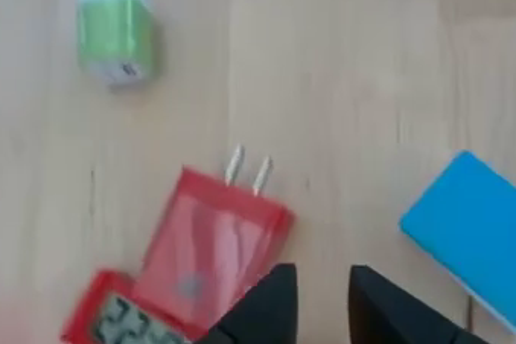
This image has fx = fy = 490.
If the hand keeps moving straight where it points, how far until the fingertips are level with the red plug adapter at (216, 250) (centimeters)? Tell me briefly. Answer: Looks like 7.2 centimeters.
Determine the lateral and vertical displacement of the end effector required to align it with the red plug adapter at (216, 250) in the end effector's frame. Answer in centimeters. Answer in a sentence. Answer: The sideways and vertical offset from the gripper's axis to the red plug adapter at (216, 250) is 3.2 centimeters left and 2.6 centimeters down.
